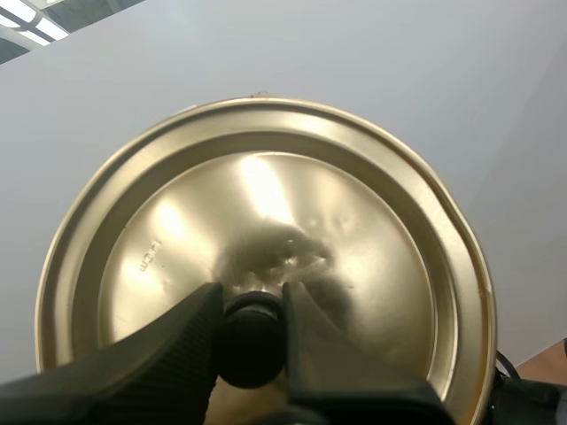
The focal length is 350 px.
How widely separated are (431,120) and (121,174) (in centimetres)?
45.8

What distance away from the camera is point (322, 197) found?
0.142m

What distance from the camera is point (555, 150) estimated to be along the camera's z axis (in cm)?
54.9

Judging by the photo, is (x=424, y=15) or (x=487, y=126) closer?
(x=424, y=15)

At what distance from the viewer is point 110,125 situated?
1.344 feet

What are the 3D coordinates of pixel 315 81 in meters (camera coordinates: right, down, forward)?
(0.034, -0.169, 0.445)

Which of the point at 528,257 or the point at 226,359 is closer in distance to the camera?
the point at 226,359

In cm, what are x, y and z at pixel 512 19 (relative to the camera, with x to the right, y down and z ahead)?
(31.4, -27.2, 48.1)

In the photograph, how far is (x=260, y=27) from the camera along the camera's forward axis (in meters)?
0.418

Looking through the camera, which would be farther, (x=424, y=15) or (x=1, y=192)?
(x=424, y=15)

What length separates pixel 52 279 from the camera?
14.0 centimetres

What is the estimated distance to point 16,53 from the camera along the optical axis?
1.267 ft

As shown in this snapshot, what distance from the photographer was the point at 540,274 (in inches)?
23.91

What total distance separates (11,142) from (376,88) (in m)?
0.454

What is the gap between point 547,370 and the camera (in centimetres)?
62.1

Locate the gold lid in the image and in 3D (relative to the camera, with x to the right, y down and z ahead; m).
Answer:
[354,222], at (0.027, 0.005, 0.141)

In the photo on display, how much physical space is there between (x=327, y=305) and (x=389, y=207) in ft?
0.155

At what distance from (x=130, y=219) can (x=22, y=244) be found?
0.385 metres
